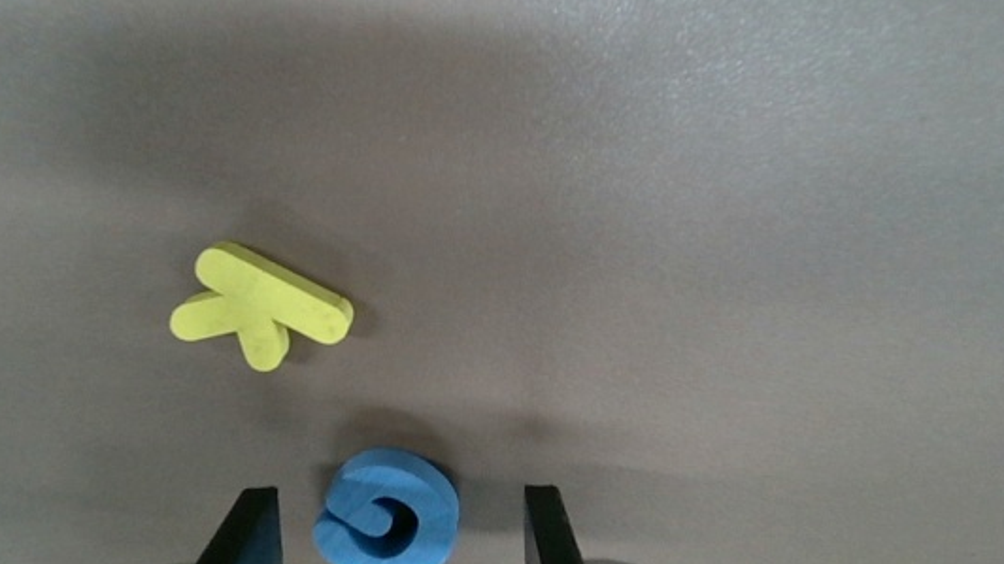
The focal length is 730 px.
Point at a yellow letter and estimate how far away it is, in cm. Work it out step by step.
Location: (259, 304)
Endpoints: (244, 356), (285, 267)
Size in pixels = √((285 − 244)² + (356 − 267)²) = 98 px
Actual size ≈ 2.1 cm
Distance = focal length × actual size ÷ size in pixels = 730 × 2.1 ÷ 98 = 15.6 cm
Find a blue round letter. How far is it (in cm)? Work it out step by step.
Location: (387, 515)
Endpoints: (324, 497), (453, 541)
Size in pixels = √((453 − 324)² + (541 − 497)²) = 136 px
Actual size ≈ 3.0 cm
Distance = focal length × actual size ÷ size in pixels = 730 × 3.0 ÷ 136 = 16.1 cm
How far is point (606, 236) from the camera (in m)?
0.151
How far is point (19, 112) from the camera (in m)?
0.147
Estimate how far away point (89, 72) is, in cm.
14.5
